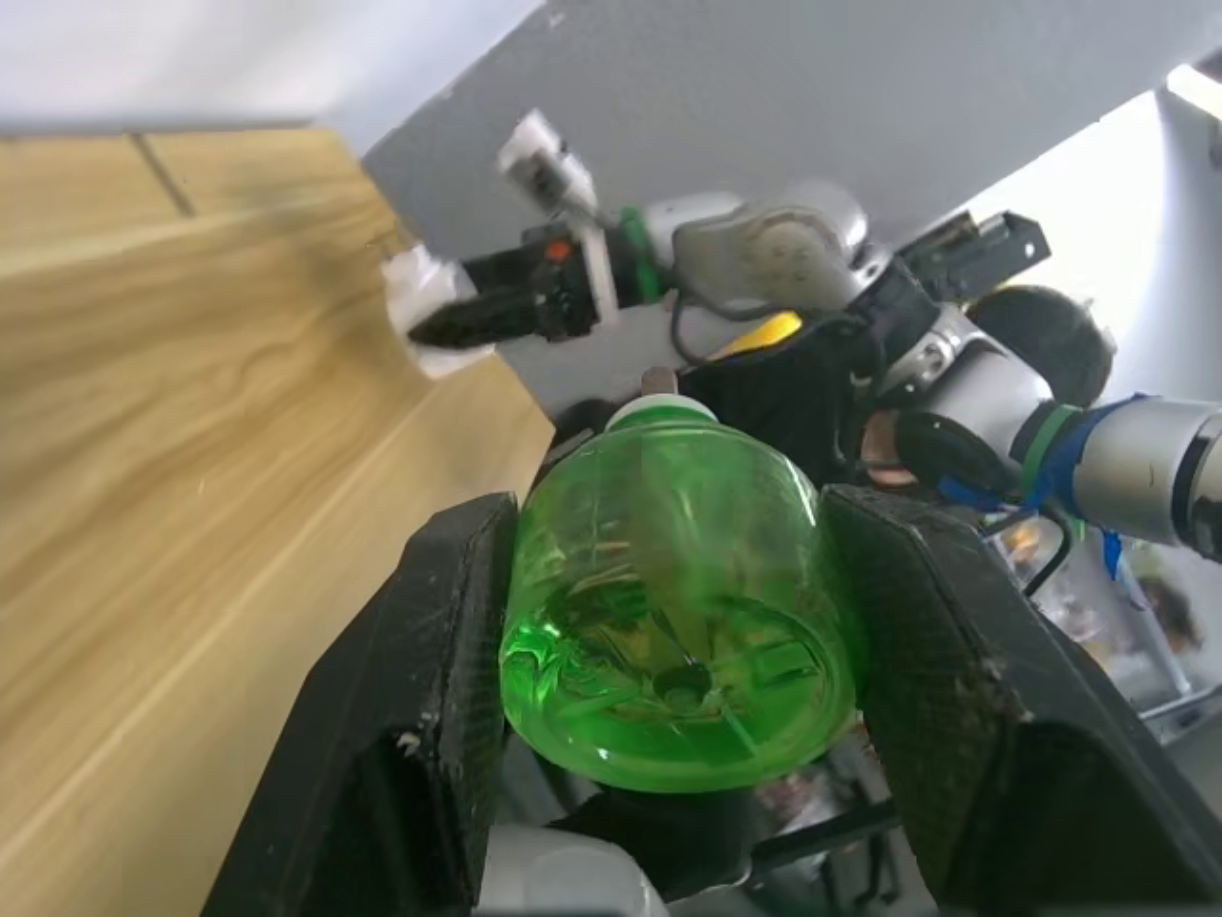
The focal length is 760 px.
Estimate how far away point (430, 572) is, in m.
0.076
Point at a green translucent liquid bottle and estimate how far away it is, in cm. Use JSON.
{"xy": [680, 650], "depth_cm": 8.5}
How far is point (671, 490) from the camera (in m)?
0.087
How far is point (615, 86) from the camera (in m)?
0.699
